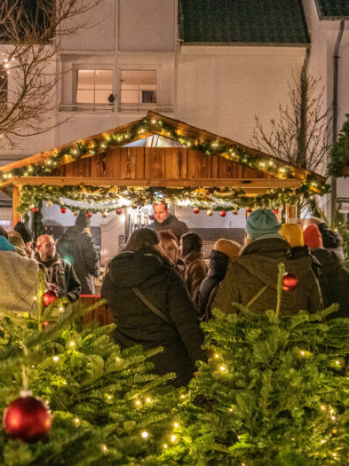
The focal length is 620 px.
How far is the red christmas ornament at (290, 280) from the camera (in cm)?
449.6
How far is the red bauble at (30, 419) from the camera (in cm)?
165.7
